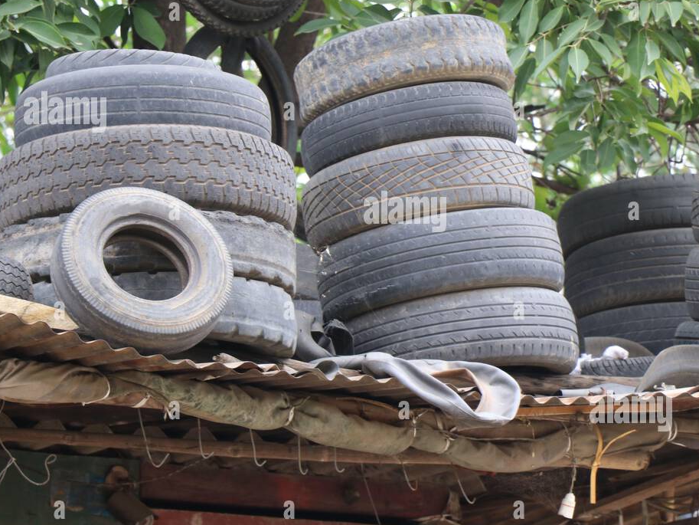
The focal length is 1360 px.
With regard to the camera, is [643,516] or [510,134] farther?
[643,516]

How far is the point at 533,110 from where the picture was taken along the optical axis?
9297 mm

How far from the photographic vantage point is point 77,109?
4.81m

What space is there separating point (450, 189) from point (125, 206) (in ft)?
5.09

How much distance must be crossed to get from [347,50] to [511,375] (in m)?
1.49

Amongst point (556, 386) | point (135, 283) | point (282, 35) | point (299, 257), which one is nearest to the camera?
point (135, 283)

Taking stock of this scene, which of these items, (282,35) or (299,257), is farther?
(282,35)

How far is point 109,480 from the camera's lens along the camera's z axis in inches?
200

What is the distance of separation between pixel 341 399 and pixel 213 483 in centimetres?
124

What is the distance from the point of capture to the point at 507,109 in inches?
225

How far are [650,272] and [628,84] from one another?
100cm

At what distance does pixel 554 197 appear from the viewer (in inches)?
357

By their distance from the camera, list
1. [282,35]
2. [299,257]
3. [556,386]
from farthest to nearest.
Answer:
[282,35], [299,257], [556,386]

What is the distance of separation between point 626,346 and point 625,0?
168cm

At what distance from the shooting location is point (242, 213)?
481cm

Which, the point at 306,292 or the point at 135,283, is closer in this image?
the point at 135,283

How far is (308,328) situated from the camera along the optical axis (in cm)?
527

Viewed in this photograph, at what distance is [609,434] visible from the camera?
16.7 feet

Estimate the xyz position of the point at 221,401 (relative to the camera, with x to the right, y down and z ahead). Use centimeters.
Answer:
(-38, 42, 412)

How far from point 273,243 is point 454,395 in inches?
40.6

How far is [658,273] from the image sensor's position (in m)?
7.09

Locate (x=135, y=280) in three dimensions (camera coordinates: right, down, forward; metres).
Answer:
(-0.72, 0.06, 4.59)

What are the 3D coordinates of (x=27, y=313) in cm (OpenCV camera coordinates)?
(-93, 15, 399)
